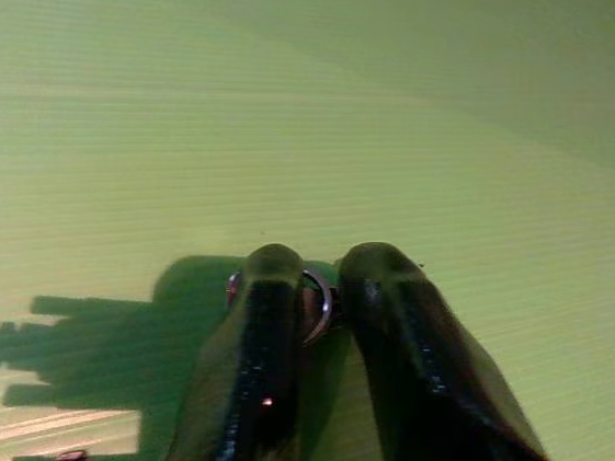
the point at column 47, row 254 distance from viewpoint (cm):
9.7
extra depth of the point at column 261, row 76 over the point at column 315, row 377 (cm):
4.9
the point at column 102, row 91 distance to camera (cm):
12.1
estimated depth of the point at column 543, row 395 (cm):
11.4
